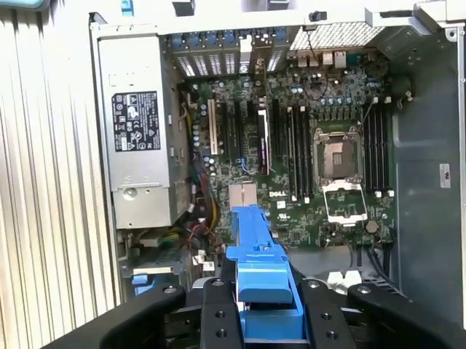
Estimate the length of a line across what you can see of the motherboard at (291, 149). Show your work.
Actual size ≈ 30.1 cm
Edge pixels: (288, 61), (296, 246)
Size in pixels = √((296 − 288)² + (246 − 61)²) = 185 px
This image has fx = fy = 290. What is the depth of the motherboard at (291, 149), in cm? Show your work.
Distance from the camera = focal length × actual size ÷ size in pixels = 290 × 30.1 ÷ 185 = 47.2 cm
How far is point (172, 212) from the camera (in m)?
0.34
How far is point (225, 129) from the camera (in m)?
0.46
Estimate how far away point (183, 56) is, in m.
0.37
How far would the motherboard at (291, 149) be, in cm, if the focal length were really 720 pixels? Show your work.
Distance from the camera = focal length × actual size ÷ size in pixels = 720 × 30.1 ÷ 185 = 117.1 cm
